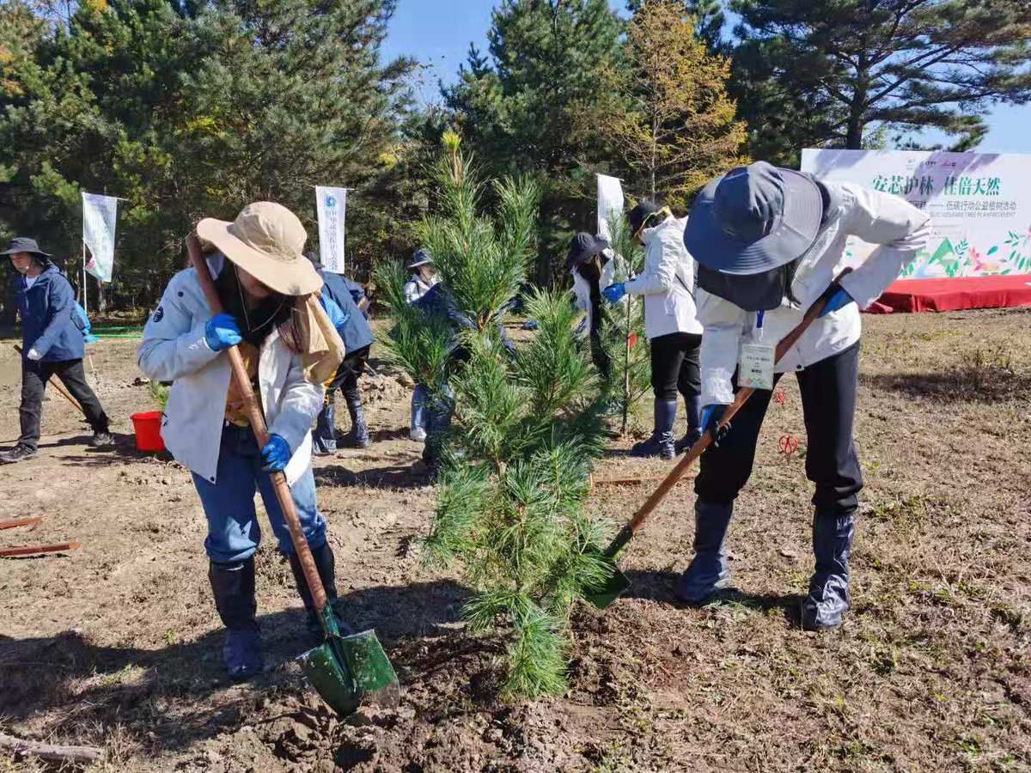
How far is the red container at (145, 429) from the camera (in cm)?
610.5
